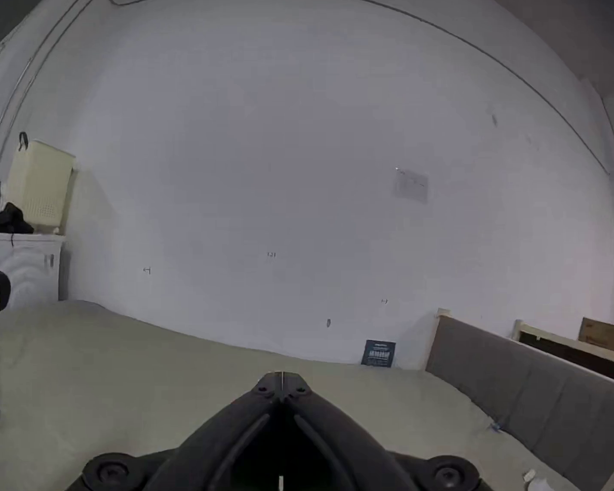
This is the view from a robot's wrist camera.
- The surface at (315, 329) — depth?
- approximately 46 in
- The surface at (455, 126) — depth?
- approximately 53 in
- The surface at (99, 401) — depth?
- approximately 15 in
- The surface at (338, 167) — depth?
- approximately 48 in
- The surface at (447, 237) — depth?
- approximately 50 in
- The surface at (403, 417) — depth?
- approximately 25 in
